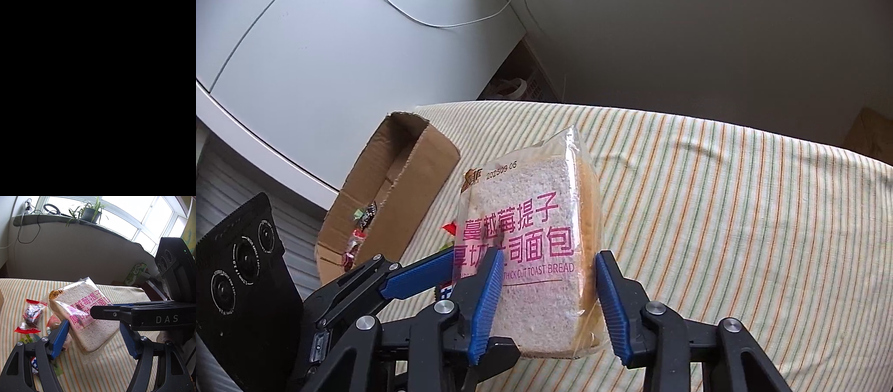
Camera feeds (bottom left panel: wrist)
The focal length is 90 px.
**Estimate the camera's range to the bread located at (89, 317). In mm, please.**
Depth: 124 mm.

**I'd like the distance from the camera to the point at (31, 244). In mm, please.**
That's 415 mm.

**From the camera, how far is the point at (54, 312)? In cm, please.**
It's roughly 12.7 cm from the lens.

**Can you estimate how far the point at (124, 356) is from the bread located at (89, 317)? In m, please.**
approx 0.147 m

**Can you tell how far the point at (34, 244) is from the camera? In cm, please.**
The camera is 42.1 cm from the point at (34, 244).

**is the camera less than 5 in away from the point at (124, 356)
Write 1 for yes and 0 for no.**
0

